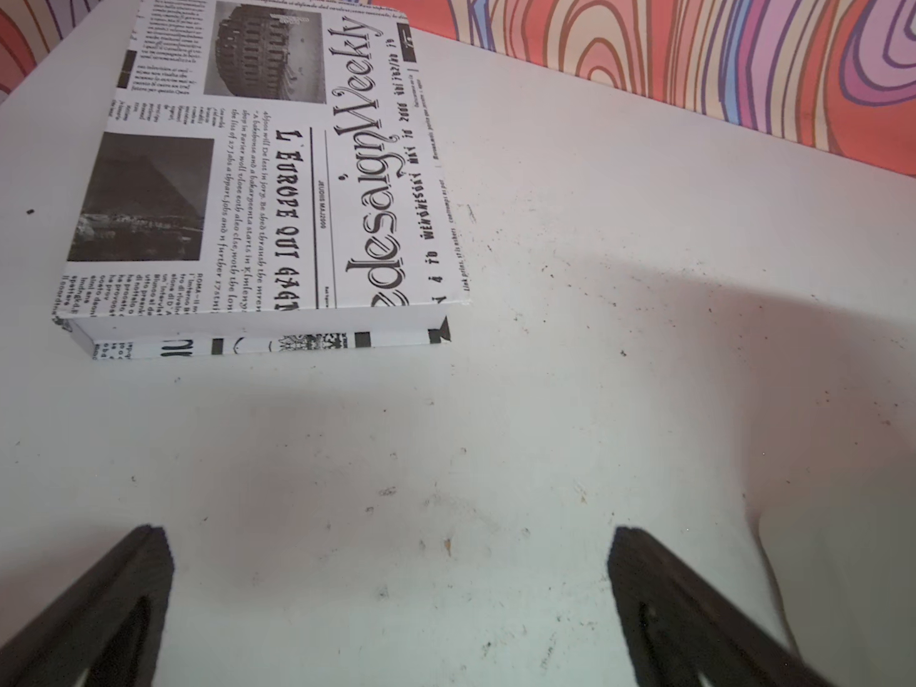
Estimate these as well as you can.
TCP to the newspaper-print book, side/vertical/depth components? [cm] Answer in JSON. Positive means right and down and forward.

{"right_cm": -8.0, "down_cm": -5.5, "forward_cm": 17.5}

